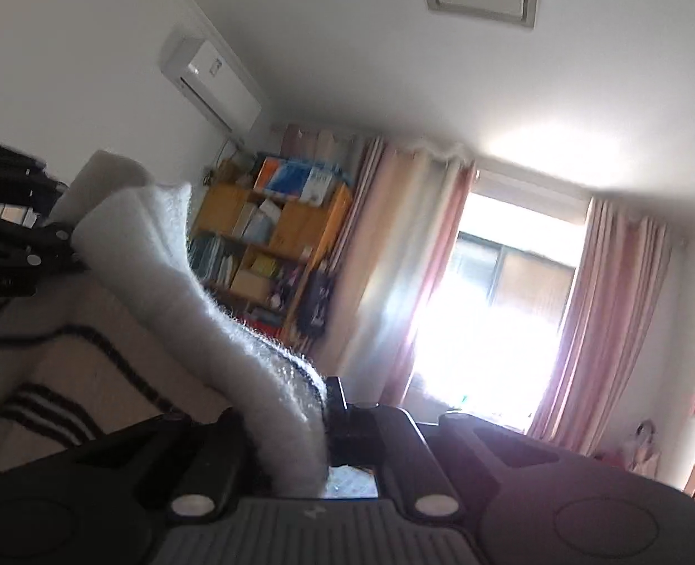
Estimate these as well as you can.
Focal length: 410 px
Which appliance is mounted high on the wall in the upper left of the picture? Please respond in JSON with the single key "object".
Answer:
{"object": "air conditioner"}
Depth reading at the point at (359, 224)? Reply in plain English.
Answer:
Looking through the camera, the point at (359, 224) is about 3.0 meters away.
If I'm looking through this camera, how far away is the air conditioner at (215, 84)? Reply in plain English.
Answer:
Looking through the camera, the air conditioner at (215, 84) is about 2.5 meters away.
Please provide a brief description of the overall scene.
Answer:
The photo shows an indoor room viewed at a tilt from a low angle, with black gripper parts and pale fabric in the foreground. Behind them are a filled set of wooden shelves, a wall-mounted appliance, and a bright window framed by curtains.
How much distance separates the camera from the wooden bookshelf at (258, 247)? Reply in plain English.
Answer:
The wooden bookshelf at (258, 247) is at a depth of 2.8 meters.
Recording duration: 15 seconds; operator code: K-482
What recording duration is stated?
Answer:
15 seconds
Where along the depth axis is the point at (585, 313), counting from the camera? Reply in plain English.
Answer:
The depth of the point at (585, 313) is 2.5 meters.
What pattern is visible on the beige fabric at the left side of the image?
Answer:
Dark stripes
